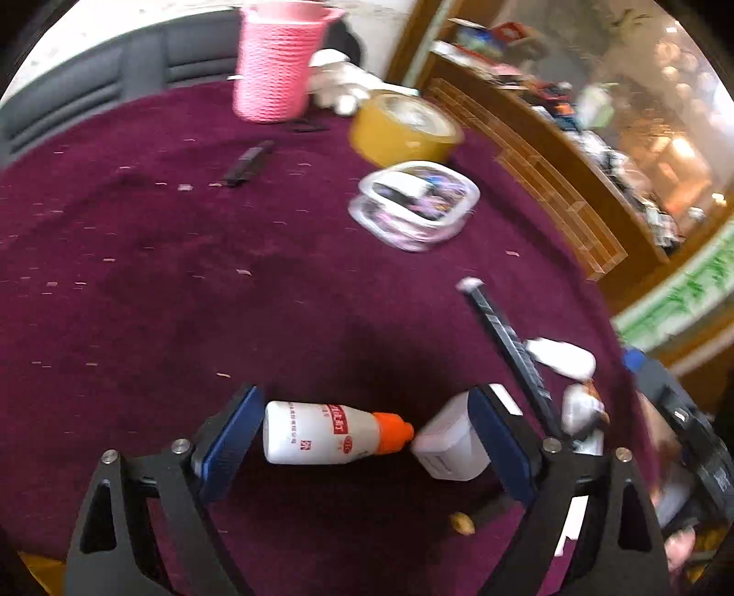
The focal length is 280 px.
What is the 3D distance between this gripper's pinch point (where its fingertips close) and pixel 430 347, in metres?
0.056

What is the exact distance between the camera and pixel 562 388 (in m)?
0.189

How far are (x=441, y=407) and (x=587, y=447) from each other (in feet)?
0.451

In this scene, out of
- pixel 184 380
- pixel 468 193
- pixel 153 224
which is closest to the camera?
pixel 184 380

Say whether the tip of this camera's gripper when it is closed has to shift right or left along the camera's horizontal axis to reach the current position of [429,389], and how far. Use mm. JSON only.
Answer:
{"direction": "right", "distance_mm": 37}

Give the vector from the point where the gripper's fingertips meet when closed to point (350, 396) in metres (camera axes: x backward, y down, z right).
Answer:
(-0.009, 0.011, -0.008)

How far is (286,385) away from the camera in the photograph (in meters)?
0.132

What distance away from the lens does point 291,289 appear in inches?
6.22

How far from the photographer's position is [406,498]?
12.0cm

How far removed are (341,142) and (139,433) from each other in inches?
11.53

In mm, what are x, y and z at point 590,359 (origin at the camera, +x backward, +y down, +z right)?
(-178, 43, 188)

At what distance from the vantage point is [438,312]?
183 millimetres

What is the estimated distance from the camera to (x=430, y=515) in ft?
0.385

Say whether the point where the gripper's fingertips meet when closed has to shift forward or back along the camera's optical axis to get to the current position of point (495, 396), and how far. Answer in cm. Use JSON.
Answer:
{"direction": "back", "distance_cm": 3.5}

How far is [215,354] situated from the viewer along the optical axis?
0.127 metres

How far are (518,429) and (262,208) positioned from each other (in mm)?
194

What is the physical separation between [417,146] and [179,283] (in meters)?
0.221

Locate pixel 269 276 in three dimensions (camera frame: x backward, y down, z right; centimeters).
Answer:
(-15.7, -1.9, -5.7)

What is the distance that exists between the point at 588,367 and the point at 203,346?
0.897 feet

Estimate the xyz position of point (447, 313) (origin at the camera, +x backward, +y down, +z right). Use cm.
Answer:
(-18.6, 0.4, 5.5)

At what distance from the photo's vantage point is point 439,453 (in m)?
0.111

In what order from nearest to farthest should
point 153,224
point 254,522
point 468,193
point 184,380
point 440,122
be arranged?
point 254,522 → point 184,380 → point 153,224 → point 468,193 → point 440,122

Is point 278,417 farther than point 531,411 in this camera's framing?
No

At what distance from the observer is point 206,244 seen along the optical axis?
15.3 cm

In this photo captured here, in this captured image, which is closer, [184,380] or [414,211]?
[184,380]

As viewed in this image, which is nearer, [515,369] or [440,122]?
[515,369]

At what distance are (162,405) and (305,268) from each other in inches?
4.48
